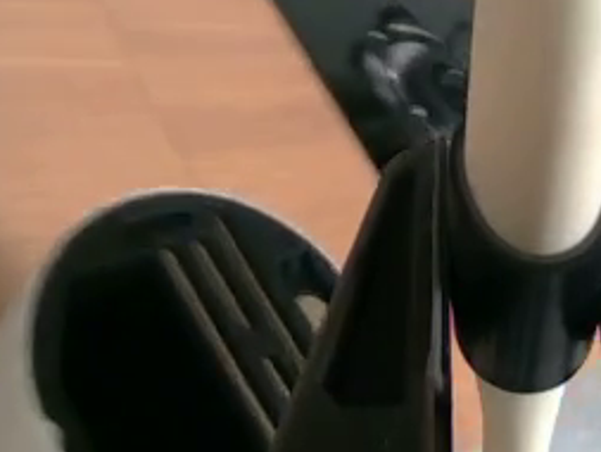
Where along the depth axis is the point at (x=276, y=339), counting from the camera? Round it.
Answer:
~12 in
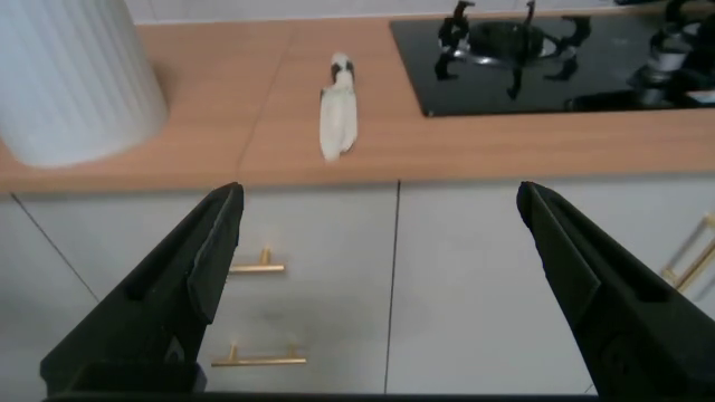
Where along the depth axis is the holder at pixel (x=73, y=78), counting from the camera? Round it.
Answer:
~12 in
